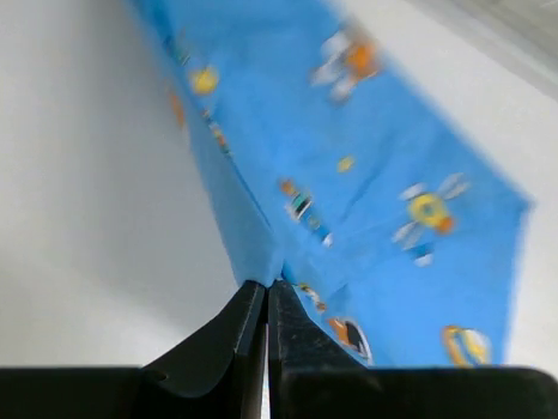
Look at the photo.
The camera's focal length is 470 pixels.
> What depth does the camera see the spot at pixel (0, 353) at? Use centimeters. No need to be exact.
Close to 29 cm.
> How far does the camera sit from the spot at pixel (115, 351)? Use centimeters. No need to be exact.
31 cm.
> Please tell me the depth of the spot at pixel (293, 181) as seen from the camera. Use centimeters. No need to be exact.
Roughly 32 cm from the viewpoint.
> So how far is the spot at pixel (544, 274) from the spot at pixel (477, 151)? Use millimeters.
The distance is about 120 mm.
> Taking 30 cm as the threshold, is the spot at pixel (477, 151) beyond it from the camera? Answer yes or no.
Yes
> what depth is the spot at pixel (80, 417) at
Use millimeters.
Estimated at 31 mm.
